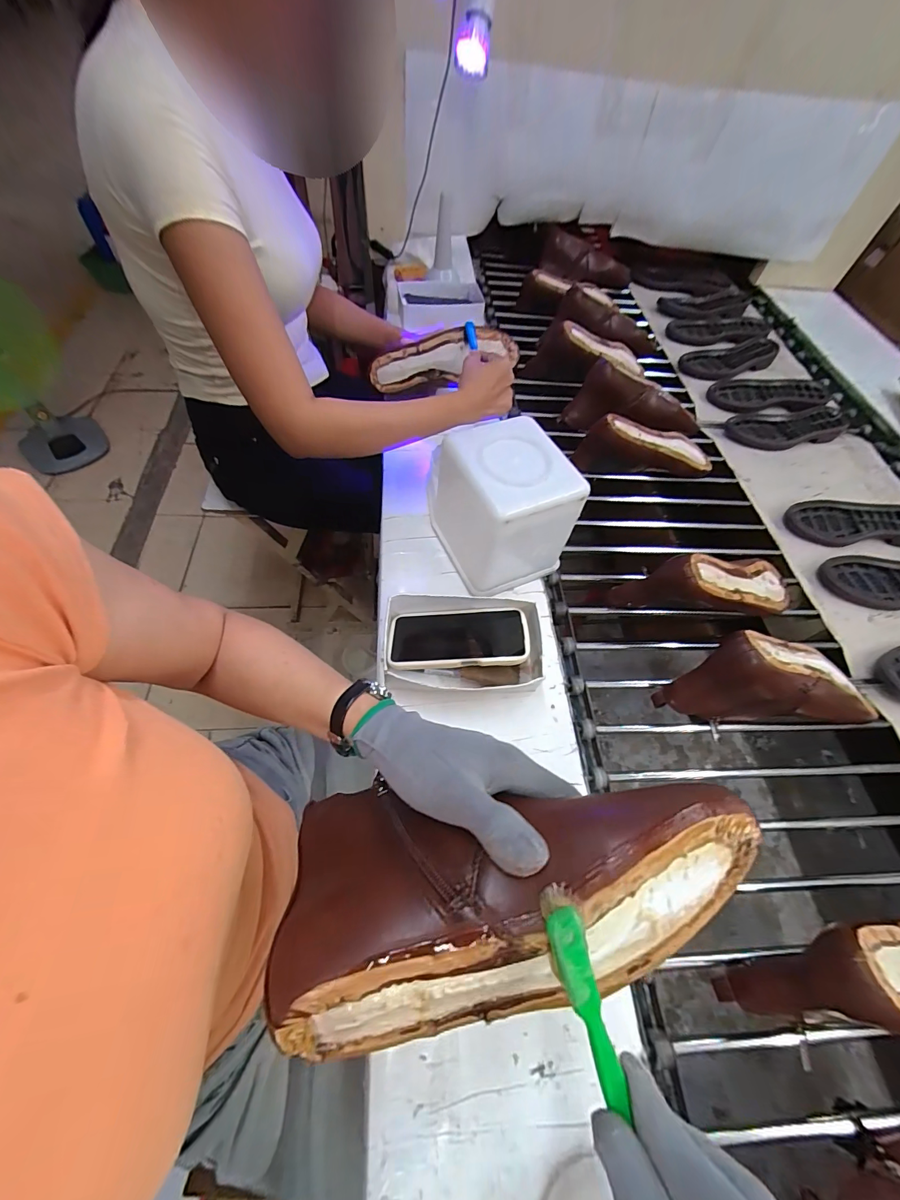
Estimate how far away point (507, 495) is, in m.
0.48
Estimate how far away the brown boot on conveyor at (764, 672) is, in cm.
52.7
